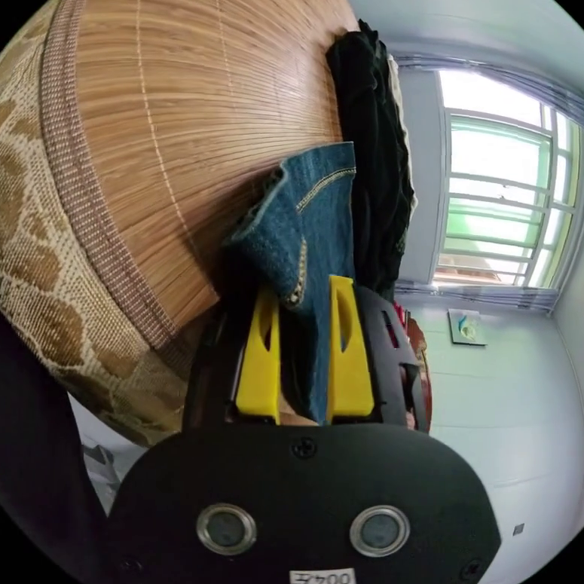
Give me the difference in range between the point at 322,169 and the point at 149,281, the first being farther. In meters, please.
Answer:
about 0.182 m
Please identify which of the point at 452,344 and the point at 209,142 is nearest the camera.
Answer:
the point at 209,142
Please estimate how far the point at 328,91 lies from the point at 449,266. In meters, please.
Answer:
about 3.383 m
